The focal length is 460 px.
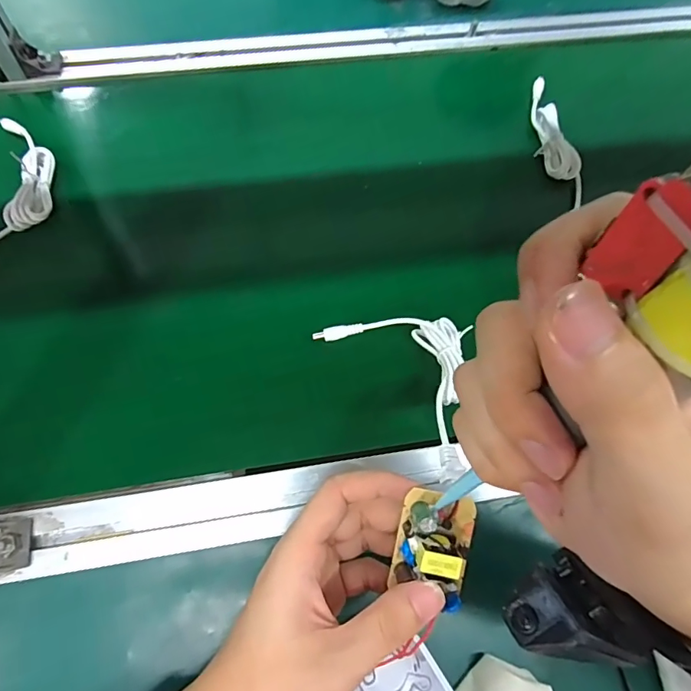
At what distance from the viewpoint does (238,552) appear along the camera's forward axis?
0.942 ft

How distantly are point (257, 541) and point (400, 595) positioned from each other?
10.7 centimetres

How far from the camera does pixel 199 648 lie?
0.899 ft

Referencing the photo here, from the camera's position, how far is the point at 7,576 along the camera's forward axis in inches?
10.57

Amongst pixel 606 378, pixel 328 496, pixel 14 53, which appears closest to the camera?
pixel 606 378

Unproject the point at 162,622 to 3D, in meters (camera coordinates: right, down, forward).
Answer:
(-0.113, 0.168, 0.276)

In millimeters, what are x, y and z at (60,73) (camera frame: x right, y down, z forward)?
(-287, -274, 437)

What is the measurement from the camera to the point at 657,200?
4.16 inches

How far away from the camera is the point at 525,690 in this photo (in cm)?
25.4

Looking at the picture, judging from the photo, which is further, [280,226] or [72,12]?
[72,12]

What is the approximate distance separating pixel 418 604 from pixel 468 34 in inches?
21.97

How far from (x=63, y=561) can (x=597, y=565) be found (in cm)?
28.8

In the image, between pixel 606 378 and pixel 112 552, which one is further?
pixel 112 552

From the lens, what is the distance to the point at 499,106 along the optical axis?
0.876 meters

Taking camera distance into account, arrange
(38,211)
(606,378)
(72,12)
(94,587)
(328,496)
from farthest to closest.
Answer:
(72,12)
(38,211)
(94,587)
(328,496)
(606,378)

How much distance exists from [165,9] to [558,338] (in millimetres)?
745

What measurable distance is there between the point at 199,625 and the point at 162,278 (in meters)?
0.264

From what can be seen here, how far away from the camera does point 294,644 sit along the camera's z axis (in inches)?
8.28

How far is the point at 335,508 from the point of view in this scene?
0.784ft

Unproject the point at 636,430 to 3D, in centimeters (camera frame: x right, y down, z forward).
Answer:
(6.4, 1.9, 10.7)

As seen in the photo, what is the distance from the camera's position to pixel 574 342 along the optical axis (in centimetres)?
10.7

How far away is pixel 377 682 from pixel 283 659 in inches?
3.52

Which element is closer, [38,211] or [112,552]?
[112,552]
